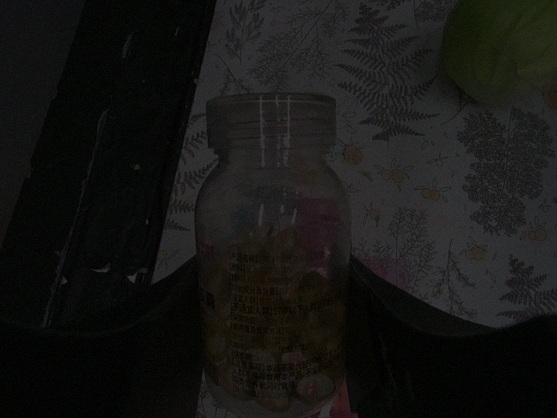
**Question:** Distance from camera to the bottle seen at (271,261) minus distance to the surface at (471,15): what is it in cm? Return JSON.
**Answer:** {"estimate_cm": -16.3}

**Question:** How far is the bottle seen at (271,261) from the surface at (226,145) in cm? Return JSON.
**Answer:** {"estimate_cm": 3.5}

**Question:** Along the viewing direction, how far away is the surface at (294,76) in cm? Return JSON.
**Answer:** {"estimate_cm": 33.0}

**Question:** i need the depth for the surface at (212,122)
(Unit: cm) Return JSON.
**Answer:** {"estimate_cm": 9.6}

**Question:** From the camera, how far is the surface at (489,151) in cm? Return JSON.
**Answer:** {"estimate_cm": 31.3}

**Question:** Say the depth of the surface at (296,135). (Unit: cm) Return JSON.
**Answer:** {"estimate_cm": 9.3}

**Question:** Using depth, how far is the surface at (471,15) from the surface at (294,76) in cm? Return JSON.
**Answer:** {"estimate_cm": 15.3}

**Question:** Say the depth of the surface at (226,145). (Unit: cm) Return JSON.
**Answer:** {"estimate_cm": 9.5}

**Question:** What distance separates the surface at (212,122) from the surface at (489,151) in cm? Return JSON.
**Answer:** {"estimate_cm": 30.6}

